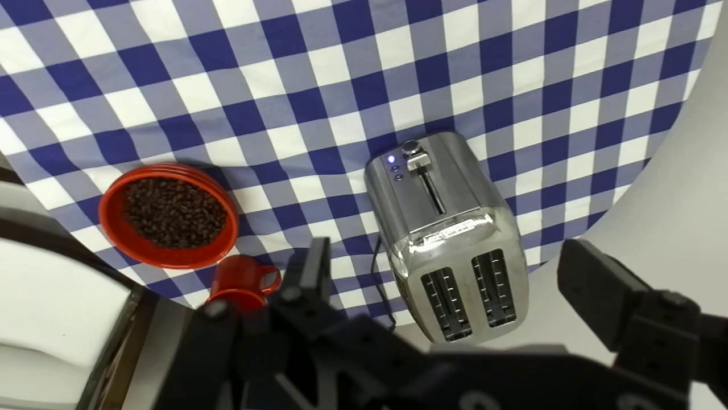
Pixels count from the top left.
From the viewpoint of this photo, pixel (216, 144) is 532 mm away.
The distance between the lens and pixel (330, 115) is 530 mm.
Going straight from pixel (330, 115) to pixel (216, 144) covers 150 mm.
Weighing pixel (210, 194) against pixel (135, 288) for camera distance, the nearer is pixel (210, 194).
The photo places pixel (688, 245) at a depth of 800 mm.
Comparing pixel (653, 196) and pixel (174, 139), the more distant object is pixel (653, 196).
